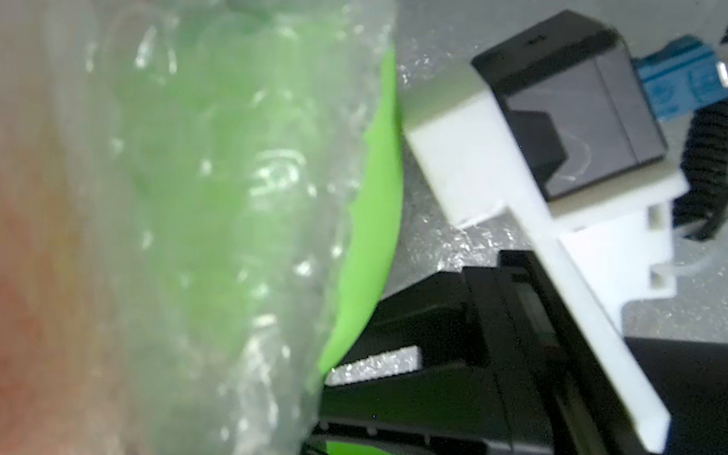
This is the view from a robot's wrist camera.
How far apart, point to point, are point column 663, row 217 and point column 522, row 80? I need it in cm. 4.4
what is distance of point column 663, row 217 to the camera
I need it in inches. 5.7
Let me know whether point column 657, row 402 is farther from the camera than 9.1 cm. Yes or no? Yes
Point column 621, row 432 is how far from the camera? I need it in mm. 156
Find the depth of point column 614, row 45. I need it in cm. 12.9
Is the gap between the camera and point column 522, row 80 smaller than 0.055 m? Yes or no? No
